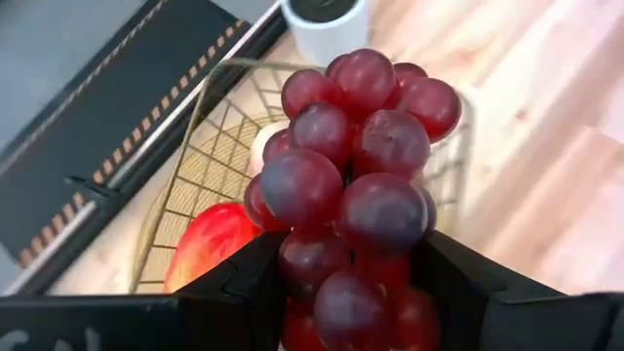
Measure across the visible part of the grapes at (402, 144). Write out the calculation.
Real span ≈ 2.0 cm
Endpoints: (353, 144), (429, 144)
Span in pixels = 429 − 353 = 76 px
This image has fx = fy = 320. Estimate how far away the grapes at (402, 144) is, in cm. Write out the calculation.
Distance from the camera = focal length × real span / span in pixels = 320 × 2.0 / 76 = 8.4 cm
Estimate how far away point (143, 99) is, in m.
1.41
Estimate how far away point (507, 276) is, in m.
0.07
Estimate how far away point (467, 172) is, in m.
0.34
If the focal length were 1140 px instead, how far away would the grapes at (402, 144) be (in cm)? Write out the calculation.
Distance from the camera = focal length × real span / span in pixels = 1140 × 2.0 / 76 = 30.0 cm
